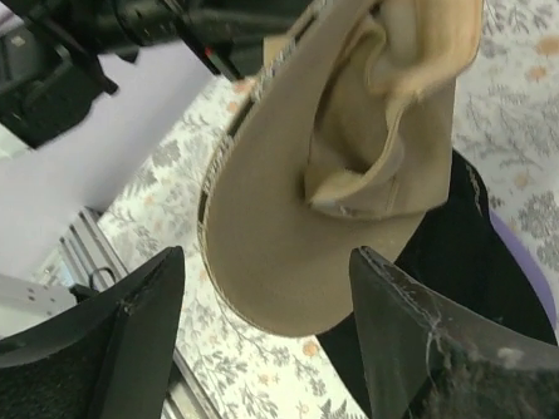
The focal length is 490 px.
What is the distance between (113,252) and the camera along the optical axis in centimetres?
81.6

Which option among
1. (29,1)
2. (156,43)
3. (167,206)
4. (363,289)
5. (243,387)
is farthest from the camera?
(167,206)

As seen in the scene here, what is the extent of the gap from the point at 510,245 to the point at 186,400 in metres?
0.449

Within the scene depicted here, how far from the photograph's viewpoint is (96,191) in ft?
2.942

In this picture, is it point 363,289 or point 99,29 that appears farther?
point 99,29

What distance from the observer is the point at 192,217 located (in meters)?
0.751

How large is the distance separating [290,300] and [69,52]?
0.220 m

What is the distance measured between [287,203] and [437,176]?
0.104 metres

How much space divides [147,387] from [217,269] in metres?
0.088

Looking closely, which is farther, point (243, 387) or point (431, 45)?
point (243, 387)

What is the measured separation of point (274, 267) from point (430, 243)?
0.504 feet

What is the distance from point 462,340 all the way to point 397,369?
24mm

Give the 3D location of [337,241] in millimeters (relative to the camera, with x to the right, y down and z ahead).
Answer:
(29, 16, 252)

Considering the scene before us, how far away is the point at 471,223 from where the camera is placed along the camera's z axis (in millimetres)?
356

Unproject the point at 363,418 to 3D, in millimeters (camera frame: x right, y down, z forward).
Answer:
(88, 219, 522)

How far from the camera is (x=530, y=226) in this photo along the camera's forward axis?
502 millimetres

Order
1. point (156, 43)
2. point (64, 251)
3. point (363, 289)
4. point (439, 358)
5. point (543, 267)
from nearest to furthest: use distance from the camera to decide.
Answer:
point (439, 358) < point (363, 289) < point (156, 43) < point (543, 267) < point (64, 251)

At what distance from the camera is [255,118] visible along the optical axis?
166mm

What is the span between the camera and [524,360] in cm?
6.2

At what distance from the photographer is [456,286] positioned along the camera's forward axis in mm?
347

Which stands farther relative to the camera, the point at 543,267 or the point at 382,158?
the point at 543,267

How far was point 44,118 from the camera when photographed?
336 millimetres

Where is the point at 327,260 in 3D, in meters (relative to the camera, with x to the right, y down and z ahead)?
(0.024, 0.025, 0.248)
